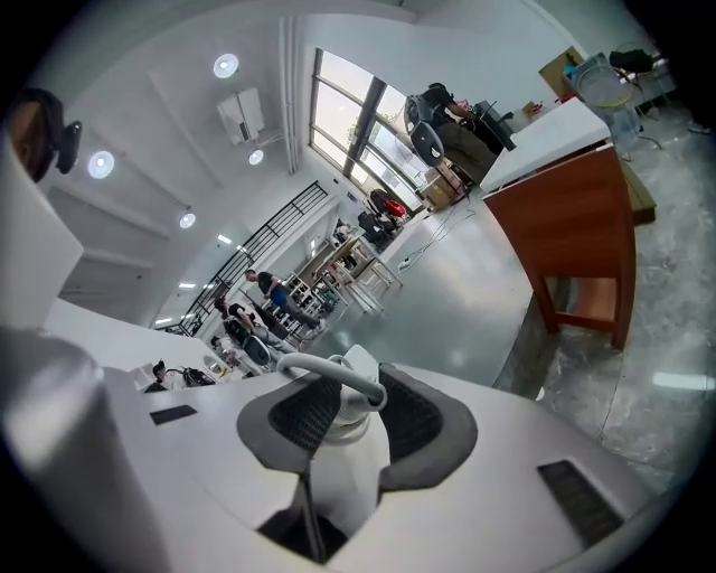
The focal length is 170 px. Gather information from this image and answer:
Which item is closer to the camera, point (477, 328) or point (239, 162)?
point (477, 328)

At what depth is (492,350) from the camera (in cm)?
51.9

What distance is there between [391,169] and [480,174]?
294.1 centimetres

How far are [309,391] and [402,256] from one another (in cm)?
260.8

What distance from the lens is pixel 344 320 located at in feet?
8.000

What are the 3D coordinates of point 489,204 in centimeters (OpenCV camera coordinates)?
(40.2, -23.6, 42.8)

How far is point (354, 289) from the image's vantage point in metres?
1.928

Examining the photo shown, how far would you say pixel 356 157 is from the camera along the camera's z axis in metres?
4.193

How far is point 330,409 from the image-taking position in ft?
0.272

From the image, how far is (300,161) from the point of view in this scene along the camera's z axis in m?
5.351

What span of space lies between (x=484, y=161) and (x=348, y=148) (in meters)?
4.229

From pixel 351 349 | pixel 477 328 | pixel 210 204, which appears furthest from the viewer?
pixel 210 204

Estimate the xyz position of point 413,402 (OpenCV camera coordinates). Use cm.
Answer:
(2.3, 5.4, 6.3)

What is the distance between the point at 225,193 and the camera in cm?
410.1

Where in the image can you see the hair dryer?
[349, 476]

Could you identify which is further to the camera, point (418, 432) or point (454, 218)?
point (454, 218)

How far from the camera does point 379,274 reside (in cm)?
201.5
